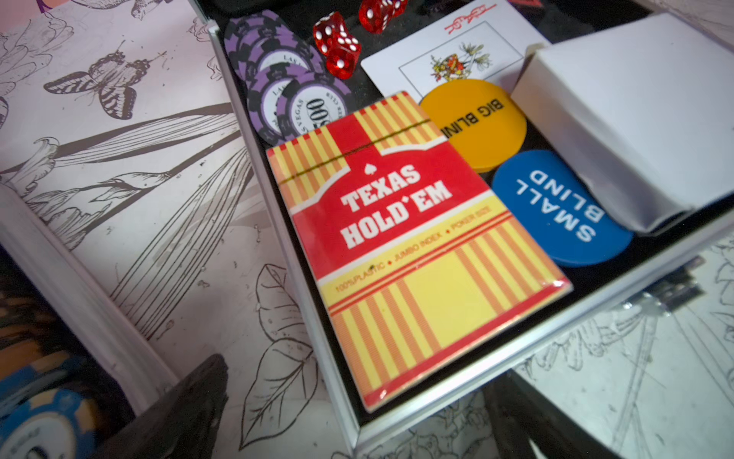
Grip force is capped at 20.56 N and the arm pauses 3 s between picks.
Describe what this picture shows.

An open poker case holds a Texas Hold'em card deck, purple chips, red dice, blind buttons and a white box, on a surface printed with plants and a butterfly.

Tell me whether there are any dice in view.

Yes, there are.

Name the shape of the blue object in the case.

A round disc

in the picture how much farther away point (252, 243) is than the red card deck @ (401, 246)
Measure in centimeters.

4.7 centimeters

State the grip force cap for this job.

20.56 N

